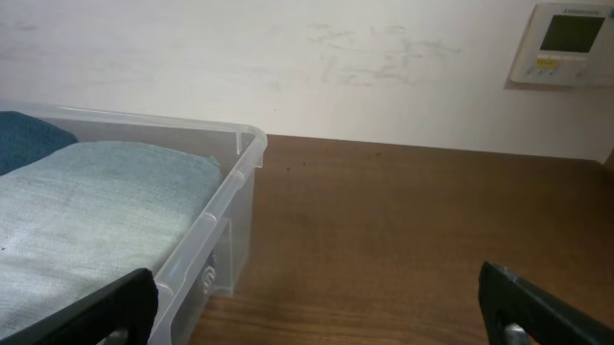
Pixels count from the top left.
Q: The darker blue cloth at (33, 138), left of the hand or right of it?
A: Left.
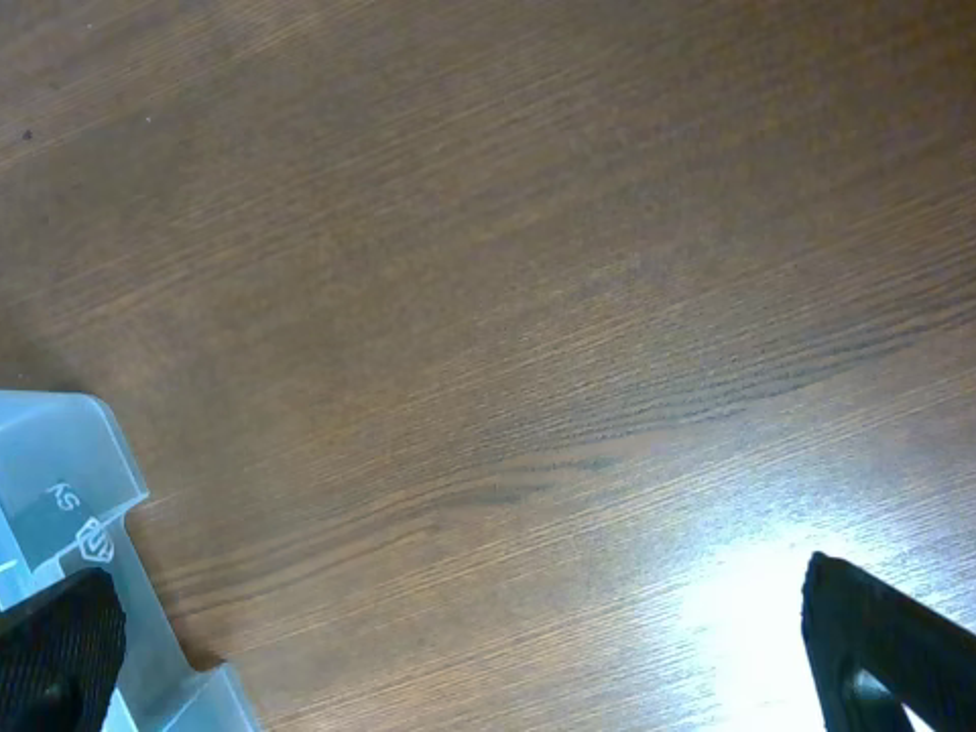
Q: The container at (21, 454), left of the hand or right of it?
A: Left.
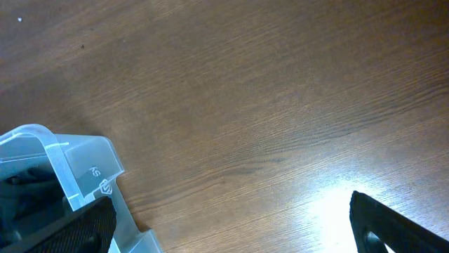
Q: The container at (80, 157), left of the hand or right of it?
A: Left.
